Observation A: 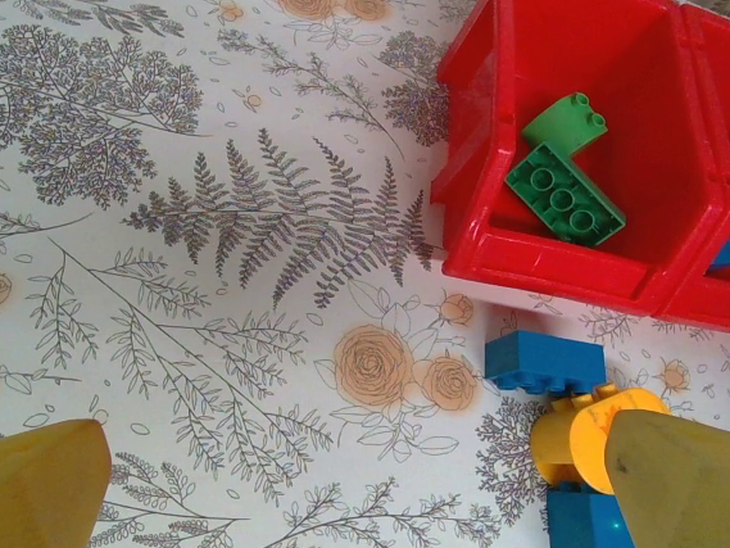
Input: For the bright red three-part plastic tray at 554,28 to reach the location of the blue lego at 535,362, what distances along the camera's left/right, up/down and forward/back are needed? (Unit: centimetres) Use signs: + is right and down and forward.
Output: [-3.8, 18.8, -6.8]
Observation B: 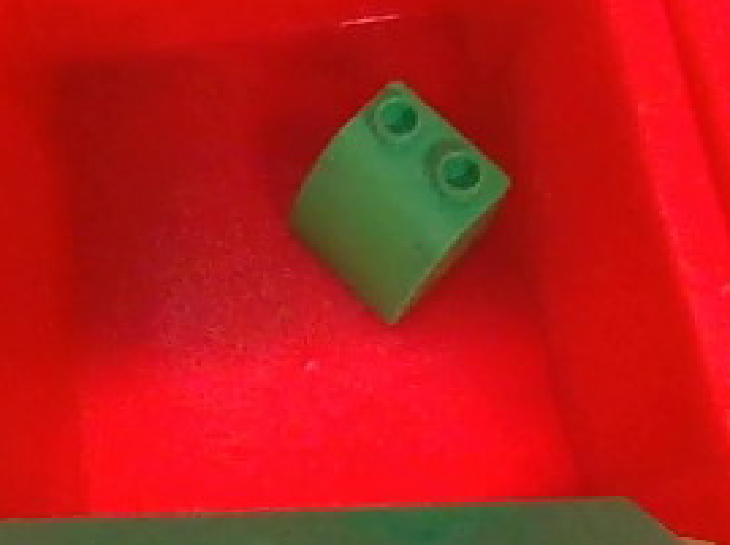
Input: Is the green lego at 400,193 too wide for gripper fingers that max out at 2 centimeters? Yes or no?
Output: Yes
